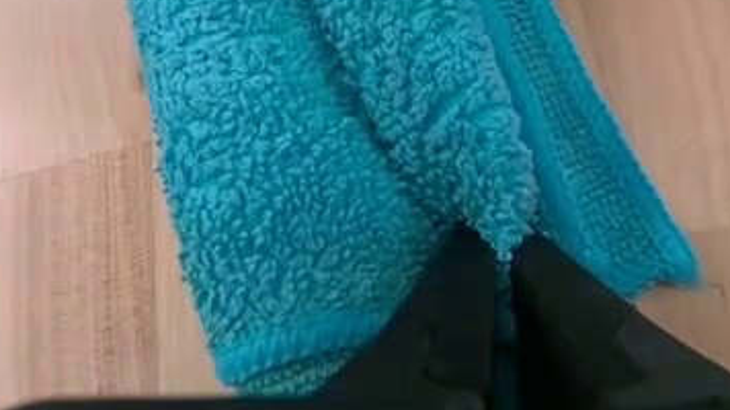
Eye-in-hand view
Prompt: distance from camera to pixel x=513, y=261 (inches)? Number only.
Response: 3.5

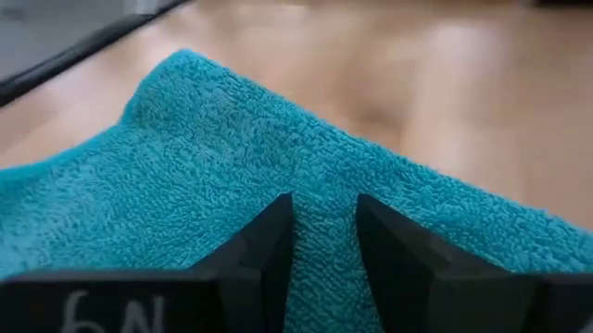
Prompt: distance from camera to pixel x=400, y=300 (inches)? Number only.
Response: 2.9

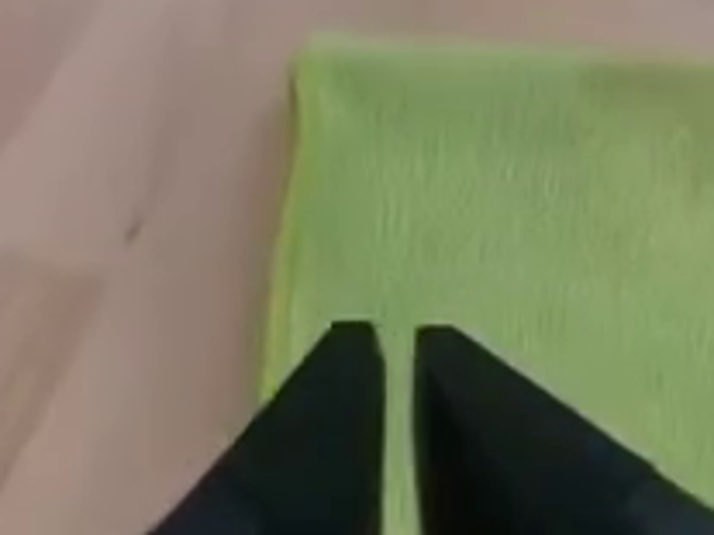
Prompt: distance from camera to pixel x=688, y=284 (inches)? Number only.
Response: 10.9

